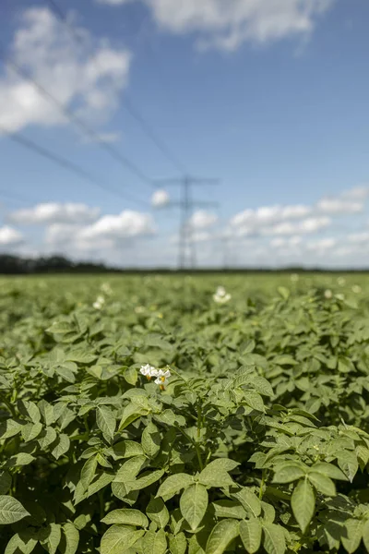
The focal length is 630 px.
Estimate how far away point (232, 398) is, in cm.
90.4
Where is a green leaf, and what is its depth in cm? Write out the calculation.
Pixel: (303, 503)
Endpoints: (303, 532), (304, 478)
Size in pixels = √((304 - 303)² + (532 - 478)²) = 54 px
Real size ≈ 6.3 cm
Distance = focal length · real size / size in pixels = 630 · 6.3 / 54 = 73.5 cm
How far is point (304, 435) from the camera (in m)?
0.892
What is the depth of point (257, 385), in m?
0.926
